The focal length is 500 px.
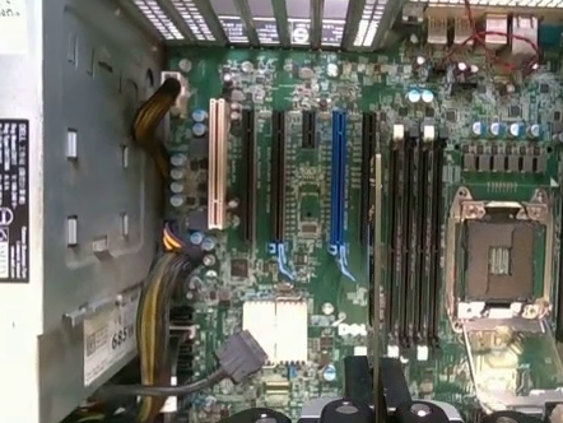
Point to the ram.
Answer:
(373, 261)

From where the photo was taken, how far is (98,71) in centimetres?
26.2

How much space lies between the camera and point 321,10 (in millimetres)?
286

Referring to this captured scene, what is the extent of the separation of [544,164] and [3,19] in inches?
12.74

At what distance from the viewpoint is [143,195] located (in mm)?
329

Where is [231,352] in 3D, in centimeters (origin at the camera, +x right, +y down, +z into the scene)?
(-2.7, 7.7, 27.6)

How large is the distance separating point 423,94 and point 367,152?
0.05m

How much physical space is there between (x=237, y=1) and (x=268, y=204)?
0.433 ft

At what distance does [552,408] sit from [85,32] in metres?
0.38

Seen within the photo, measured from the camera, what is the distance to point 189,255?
0.28 m

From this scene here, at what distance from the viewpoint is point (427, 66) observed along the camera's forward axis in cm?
34.4

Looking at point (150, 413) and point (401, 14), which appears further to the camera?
point (401, 14)

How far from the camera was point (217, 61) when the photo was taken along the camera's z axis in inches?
13.95

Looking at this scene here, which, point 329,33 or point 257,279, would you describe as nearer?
point 329,33

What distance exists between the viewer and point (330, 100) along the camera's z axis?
35.0 cm

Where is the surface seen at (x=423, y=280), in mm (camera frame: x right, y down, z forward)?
(101, 49, 346)

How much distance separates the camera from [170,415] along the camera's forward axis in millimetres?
314

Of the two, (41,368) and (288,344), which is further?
(288,344)
